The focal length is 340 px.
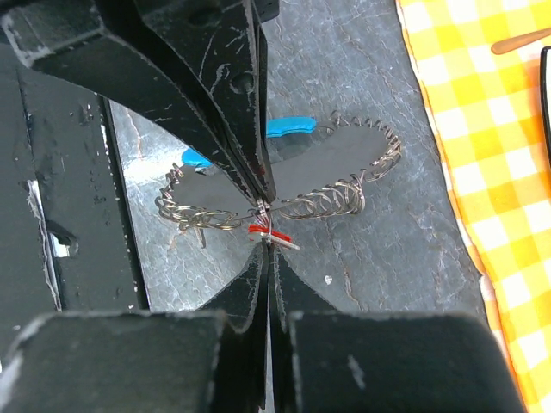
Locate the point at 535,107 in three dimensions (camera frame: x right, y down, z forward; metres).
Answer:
(0.238, -0.091, 0.303)

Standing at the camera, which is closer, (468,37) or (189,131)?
(189,131)

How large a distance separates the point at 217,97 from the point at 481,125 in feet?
0.91

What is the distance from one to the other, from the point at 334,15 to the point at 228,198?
0.744 feet

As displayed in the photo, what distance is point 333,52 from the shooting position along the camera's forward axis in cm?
30.2

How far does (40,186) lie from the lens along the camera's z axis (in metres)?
0.28

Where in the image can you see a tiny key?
(263,230)

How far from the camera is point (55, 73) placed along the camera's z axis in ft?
0.25

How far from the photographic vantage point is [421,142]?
298mm

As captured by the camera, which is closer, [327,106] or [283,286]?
[283,286]

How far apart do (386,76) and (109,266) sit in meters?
0.29

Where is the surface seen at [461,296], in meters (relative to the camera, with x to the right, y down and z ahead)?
(0.161, 0.077, 0.288)

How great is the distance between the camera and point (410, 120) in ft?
0.98

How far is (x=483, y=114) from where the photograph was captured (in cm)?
29.5

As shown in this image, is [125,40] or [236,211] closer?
[125,40]

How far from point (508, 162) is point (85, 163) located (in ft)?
1.20

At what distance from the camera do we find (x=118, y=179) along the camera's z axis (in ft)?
0.93

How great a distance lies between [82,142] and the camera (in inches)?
11.13
